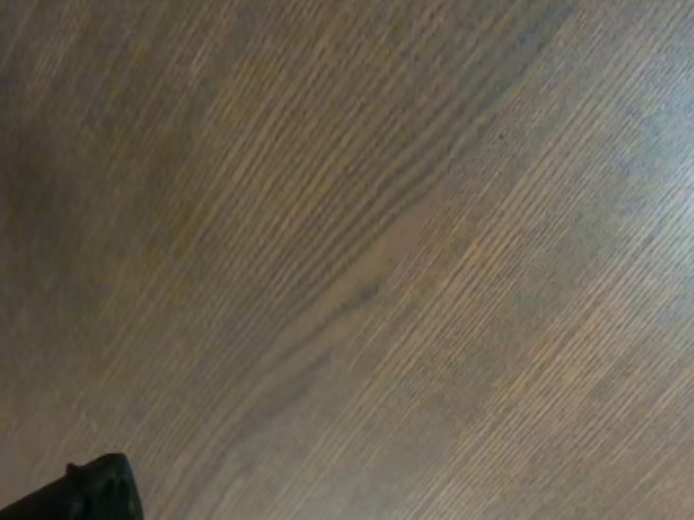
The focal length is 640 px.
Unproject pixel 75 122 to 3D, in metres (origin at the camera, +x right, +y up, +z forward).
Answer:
(-0.093, 0.048, 0.237)

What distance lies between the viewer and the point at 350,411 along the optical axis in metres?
0.262

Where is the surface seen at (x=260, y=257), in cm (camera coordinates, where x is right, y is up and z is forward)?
(-3.1, 0.1, 24.6)

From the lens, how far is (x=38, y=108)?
237mm

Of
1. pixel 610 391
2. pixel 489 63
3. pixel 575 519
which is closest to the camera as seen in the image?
pixel 489 63

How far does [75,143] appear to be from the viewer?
24.0 cm

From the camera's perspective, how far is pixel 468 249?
23.6 centimetres

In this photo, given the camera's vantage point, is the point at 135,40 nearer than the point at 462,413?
Yes

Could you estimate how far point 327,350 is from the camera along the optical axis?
25.5 centimetres

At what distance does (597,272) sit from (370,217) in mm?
89

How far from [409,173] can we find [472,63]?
0.145 ft

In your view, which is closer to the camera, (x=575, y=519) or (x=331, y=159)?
(x=331, y=159)

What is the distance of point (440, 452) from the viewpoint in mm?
264

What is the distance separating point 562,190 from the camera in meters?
0.225

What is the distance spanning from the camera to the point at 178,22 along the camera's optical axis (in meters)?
0.222

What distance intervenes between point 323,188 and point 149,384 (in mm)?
108

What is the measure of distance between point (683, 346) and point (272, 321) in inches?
6.46

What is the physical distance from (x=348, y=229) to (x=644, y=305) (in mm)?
119

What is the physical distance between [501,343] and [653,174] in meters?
0.087

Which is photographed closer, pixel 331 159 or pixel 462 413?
pixel 331 159

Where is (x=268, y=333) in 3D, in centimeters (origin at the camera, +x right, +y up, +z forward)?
(-2.9, -2.9, 25.5)

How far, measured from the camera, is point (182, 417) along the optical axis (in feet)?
0.889

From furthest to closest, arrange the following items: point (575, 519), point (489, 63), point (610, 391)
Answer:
point (575, 519) > point (610, 391) > point (489, 63)
